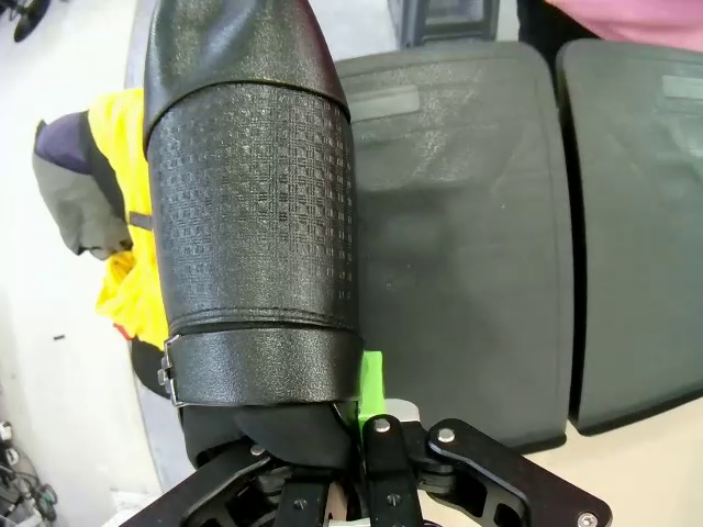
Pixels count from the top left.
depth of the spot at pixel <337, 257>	0.110 m
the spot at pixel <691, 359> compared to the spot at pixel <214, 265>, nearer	the spot at pixel <214, 265>
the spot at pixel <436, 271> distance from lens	0.211 m
